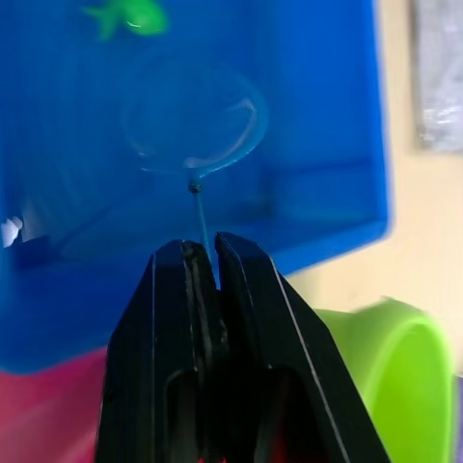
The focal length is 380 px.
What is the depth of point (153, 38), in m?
0.17
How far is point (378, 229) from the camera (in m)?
0.19
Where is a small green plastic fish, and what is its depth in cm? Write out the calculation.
Position in the image: (125, 16)
Edges: (96, 21), (165, 14)
Apparent size = √((165 − 96)² + (21 − 14)²) = 69 px
Actual size ≈ 3.1 cm
Distance = focal length × actual size / apparent size = 380 × 3.1 / 69 = 17.1 cm
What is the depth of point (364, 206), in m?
0.19
